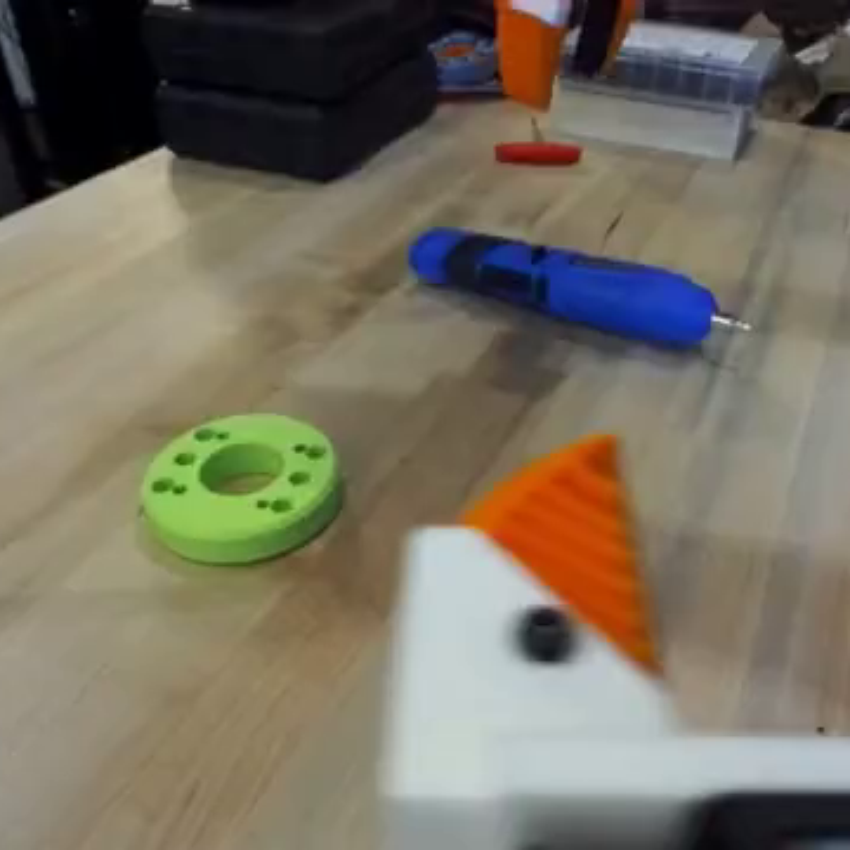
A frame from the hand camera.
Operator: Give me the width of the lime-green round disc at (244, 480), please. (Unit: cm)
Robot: About 8.8 centimeters
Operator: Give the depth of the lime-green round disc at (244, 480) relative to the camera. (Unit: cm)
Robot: About 42.0 centimeters
